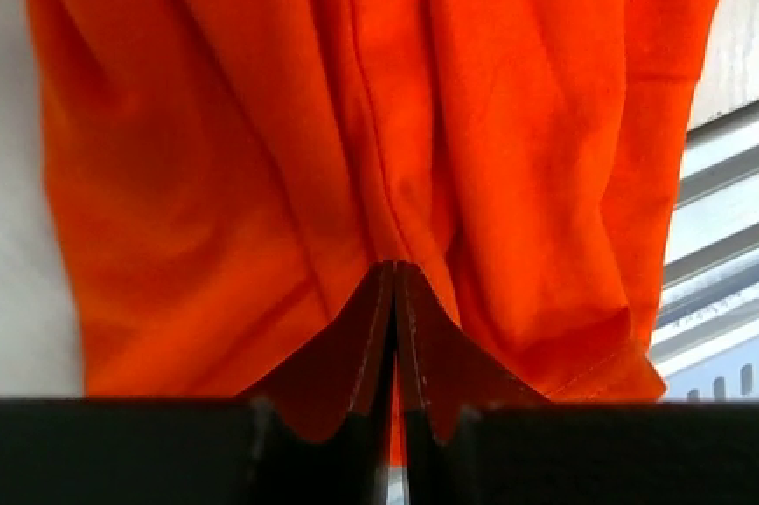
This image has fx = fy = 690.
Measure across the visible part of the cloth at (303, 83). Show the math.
Physical size ≈ 14.5 cm
Edge pixels: (42, 83), (693, 83)
Size in pixels = 693 - 42 = 651 px
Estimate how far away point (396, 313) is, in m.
0.11
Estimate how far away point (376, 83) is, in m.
0.14
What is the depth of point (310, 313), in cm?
17.8
